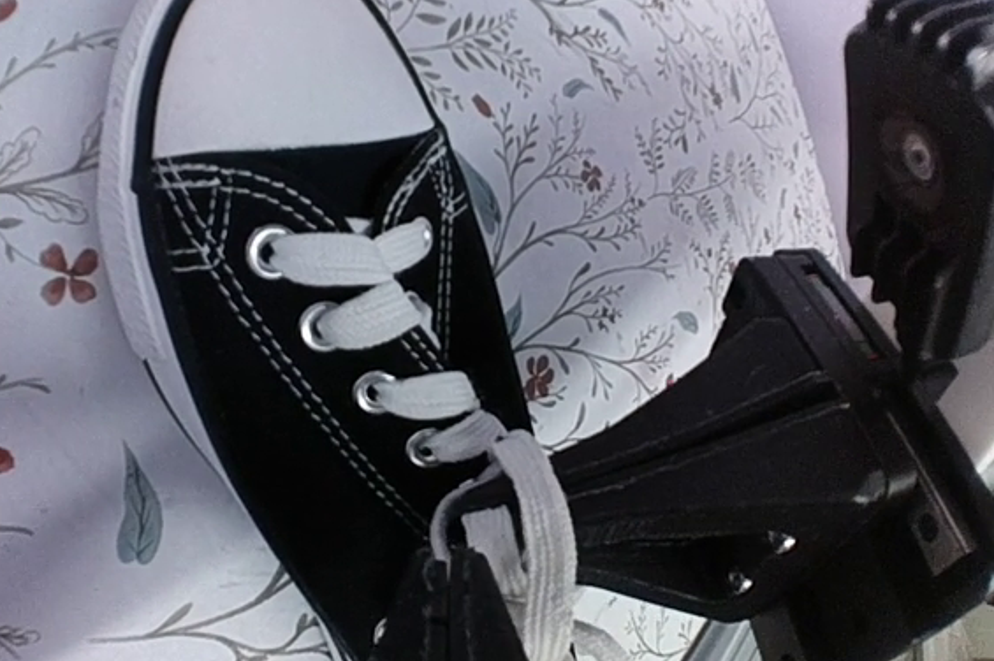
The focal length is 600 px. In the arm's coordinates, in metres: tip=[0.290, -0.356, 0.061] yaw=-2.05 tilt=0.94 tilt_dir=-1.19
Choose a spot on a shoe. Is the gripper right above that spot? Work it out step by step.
Shoe: at (294, 317)
Going straight down, the gripper lands at: (366, 548)
Offset right in the picture ~ -0.020 m
Offset up in the picture ~ 0.046 m
Picture right, in the arm's axes = (cos(yaw), sin(yaw)) = (cos(-2.05), sin(-2.05)) = (-0.461, -0.887)
Picture up, in the arm's axes = (-sin(yaw), cos(yaw)) = (0.887, -0.461)
Move = offset right * picture right + offset up * picture up = -0.020 * (-0.461, -0.887) + 0.046 * (0.887, -0.461) = (0.050, -0.003) m
Goal = tip + move = (0.290, -0.356) + (0.050, -0.003) = (0.340, -0.359) m
Distance to move = sqrt(0.050**2 + (-0.003)**2) = 0.050 m
Lined up (within 0.02 m)? 0.050 >= 0.02, so no
